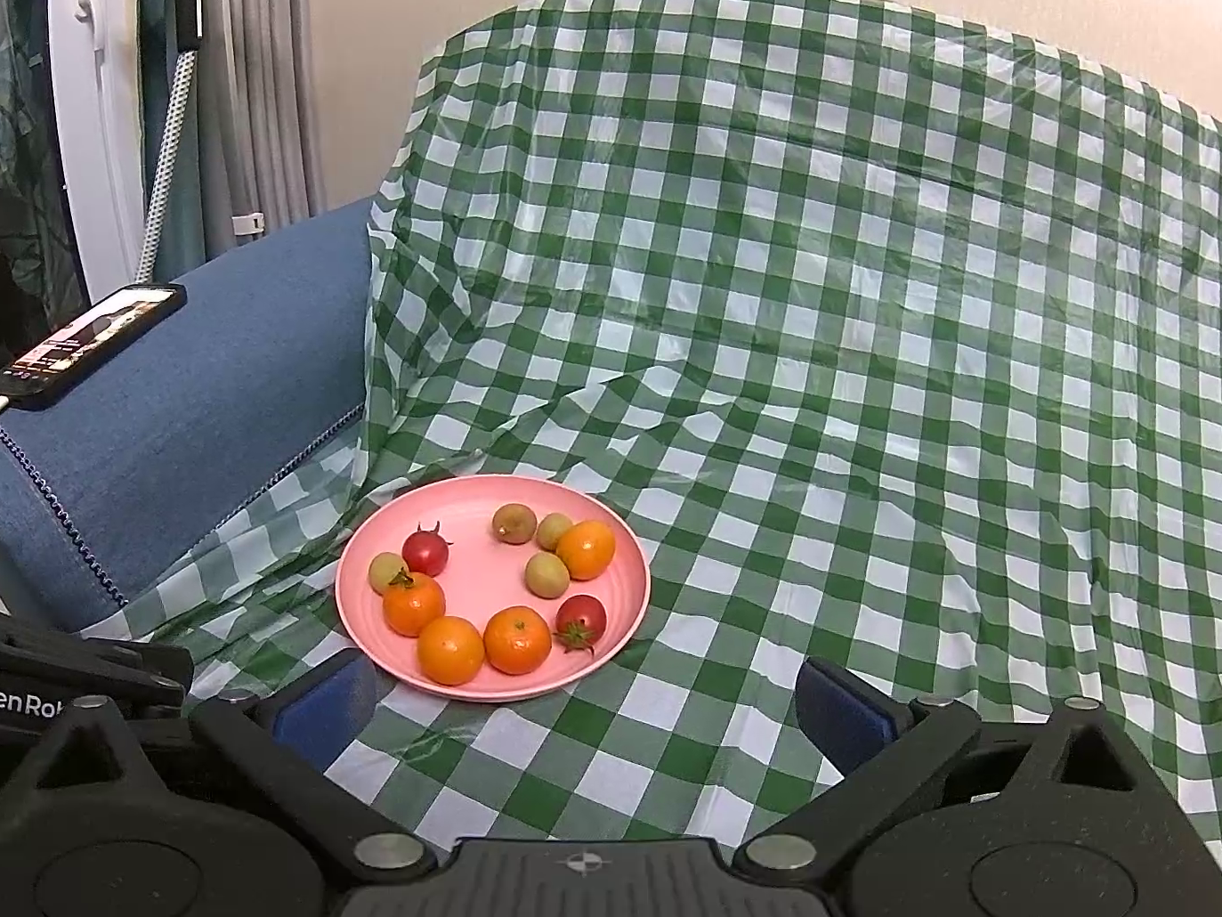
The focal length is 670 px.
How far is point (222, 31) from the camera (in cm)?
60.1
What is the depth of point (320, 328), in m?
0.480
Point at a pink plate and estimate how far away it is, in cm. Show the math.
Position in the image: (482, 579)
Endpoints: (335, 588), (650, 588)
Span in the image = 650 - 335 = 315 px
Actual span: about 19.7 cm
Depth = focal length * actual span / span in the image = 670 * 19.7 / 315 = 41.9 cm
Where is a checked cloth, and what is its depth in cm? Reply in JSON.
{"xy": [917, 329], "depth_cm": 59.9}
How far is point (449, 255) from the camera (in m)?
0.627
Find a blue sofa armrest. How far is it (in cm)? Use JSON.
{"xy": [82, 498], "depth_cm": 29.8}
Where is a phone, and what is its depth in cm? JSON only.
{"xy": [116, 321], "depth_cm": 36.3}
